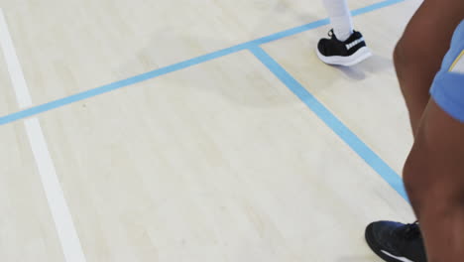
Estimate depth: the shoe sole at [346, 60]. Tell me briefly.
From where the picture was taken, the shoe sole at [346, 60] is about 301cm away.
